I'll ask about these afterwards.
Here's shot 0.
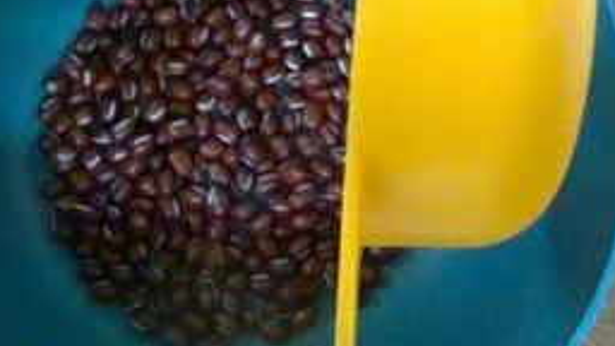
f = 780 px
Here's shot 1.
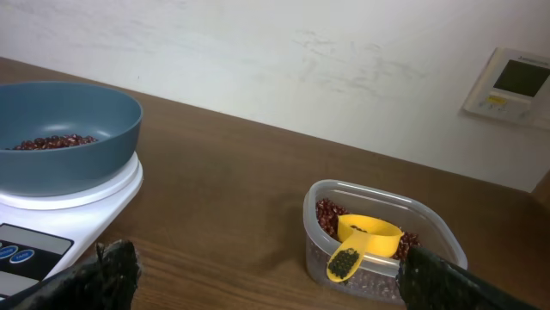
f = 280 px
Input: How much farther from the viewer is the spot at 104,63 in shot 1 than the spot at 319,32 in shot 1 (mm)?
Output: 81 millimetres
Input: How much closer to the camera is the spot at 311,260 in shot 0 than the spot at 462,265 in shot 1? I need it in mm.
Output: 44 millimetres
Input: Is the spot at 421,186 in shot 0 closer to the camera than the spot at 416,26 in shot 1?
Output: Yes
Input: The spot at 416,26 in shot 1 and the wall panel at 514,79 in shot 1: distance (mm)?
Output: 211 millimetres
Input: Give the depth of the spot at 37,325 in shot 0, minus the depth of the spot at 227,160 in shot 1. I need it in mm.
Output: -271 millimetres
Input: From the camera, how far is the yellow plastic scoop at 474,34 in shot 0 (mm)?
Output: 89 millimetres
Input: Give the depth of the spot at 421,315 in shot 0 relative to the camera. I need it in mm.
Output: 208 millimetres
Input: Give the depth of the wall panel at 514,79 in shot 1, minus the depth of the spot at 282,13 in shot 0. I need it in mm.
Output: 292 millimetres
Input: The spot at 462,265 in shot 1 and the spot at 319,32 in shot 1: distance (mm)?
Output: 441 millimetres
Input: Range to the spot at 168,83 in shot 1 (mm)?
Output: 615 millimetres
